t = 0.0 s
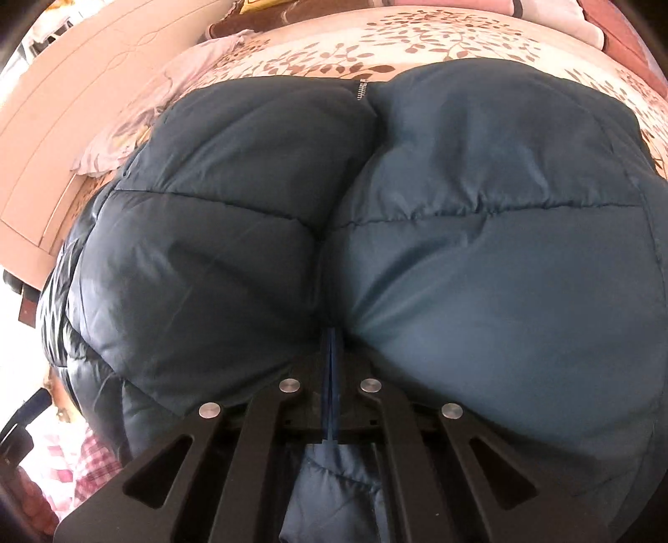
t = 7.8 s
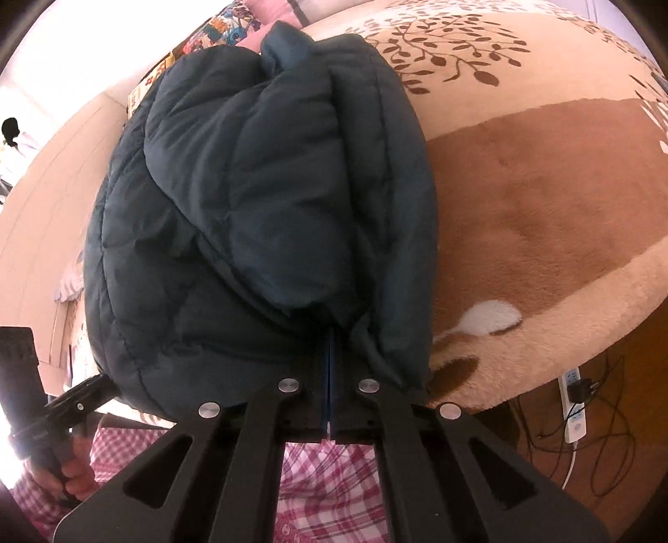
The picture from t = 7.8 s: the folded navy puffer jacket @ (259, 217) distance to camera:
9.2 cm.
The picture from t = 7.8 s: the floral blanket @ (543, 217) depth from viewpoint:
10.4 cm.
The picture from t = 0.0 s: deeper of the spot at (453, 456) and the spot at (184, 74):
The spot at (184, 74).
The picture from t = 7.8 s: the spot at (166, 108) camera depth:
10.9 cm.
